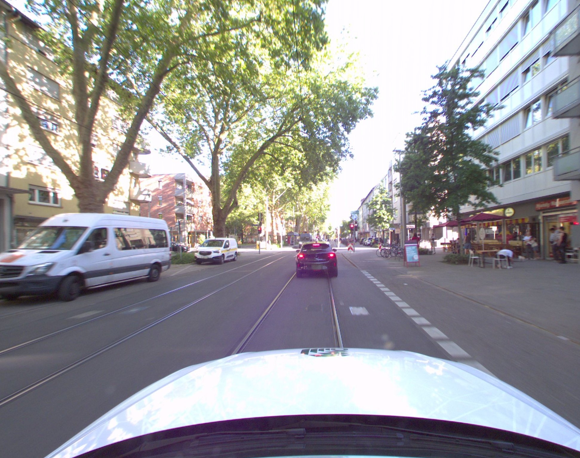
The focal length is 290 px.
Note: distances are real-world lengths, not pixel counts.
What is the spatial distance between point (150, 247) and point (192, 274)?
9.01 ft

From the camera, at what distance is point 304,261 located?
11203mm

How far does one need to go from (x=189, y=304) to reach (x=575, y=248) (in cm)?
1787

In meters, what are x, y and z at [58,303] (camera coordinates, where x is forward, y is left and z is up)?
(8.48, 6.15, -2.00)

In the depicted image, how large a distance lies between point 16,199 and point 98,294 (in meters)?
16.9

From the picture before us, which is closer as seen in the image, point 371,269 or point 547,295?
point 547,295

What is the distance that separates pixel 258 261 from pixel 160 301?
544 inches

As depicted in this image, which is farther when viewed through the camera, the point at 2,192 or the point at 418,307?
the point at 2,192

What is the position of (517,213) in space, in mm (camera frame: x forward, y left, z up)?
(17839, -15272, 1014)

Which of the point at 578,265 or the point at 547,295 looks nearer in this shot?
the point at 547,295

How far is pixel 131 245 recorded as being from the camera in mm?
11244

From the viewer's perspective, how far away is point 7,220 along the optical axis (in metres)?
20.4

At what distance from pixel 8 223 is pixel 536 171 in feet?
105

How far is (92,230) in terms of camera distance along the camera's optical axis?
379 inches

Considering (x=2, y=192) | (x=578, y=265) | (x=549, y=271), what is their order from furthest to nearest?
(x=2, y=192), (x=578, y=265), (x=549, y=271)

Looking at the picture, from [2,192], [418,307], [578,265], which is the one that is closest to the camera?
[418,307]

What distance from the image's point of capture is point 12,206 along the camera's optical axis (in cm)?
2069

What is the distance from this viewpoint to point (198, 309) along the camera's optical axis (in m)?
6.67

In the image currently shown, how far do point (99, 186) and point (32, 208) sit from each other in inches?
486

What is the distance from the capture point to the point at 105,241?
10071 mm

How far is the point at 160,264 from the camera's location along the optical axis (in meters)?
12.9

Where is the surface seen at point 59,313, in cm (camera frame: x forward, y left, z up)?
(720, 521, -192)

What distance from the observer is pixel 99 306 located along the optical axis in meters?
7.67
